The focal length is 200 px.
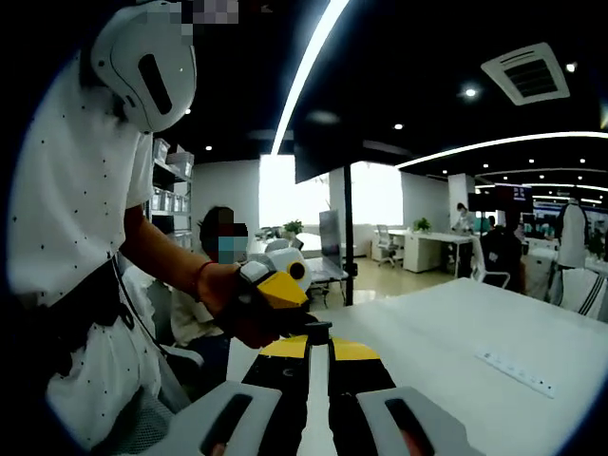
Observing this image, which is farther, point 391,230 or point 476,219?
point 391,230

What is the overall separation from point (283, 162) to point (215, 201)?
1.660 m

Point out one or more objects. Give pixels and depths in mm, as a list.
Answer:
- stopper (318, 329): 119 mm

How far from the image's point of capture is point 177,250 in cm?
28.1

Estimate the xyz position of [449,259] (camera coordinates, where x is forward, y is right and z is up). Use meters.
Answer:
(3.552, 2.837, -0.391)

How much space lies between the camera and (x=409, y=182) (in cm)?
503.2

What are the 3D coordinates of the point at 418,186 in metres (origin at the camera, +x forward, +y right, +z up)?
(5.103, 2.971, 1.570)

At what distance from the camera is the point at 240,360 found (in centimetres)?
39.5

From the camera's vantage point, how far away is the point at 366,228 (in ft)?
15.686

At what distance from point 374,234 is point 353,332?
172.01 inches

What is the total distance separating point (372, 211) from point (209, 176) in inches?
152.06

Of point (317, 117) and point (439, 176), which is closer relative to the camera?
point (317, 117)

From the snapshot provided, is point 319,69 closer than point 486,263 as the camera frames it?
No

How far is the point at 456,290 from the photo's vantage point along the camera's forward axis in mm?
756

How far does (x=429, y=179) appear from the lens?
5.217 meters

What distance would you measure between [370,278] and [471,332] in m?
2.959

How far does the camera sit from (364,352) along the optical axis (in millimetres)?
87

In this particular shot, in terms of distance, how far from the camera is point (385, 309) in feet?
2.188
